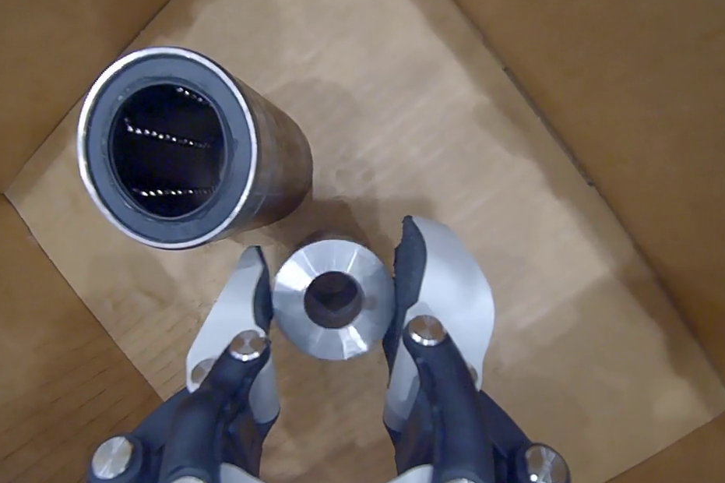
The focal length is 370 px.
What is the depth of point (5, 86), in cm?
13.4
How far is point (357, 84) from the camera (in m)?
0.148
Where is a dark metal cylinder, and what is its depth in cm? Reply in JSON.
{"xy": [147, 174], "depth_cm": 10.5}
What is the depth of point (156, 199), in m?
0.101
